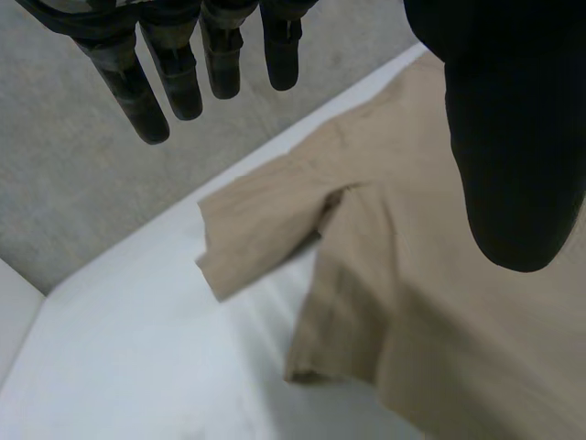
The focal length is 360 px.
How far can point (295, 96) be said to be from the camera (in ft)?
2.561

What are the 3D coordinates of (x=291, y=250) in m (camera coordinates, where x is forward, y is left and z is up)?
(0.379, 0.002, -0.029)

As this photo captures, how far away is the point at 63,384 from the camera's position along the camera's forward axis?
1.282ft

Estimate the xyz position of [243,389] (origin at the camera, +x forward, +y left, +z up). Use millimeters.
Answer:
(261, 37, -121)

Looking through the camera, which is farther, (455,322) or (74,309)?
(74,309)

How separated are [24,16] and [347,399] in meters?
0.737

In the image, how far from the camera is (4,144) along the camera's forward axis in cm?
61.8

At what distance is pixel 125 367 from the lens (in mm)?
359

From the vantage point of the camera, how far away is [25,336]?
568 millimetres

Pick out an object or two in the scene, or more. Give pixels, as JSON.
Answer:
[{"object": "shorts", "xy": [412, 303]}]

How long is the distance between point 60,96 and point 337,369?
2.201 feet

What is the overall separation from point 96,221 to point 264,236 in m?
0.481

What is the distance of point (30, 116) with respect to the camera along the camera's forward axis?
0.619 meters

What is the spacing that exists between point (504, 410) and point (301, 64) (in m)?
0.739

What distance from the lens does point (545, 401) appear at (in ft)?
0.528

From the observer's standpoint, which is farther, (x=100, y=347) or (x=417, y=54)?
(x=417, y=54)

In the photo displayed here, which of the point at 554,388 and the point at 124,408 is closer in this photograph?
the point at 554,388

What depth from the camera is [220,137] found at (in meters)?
0.748
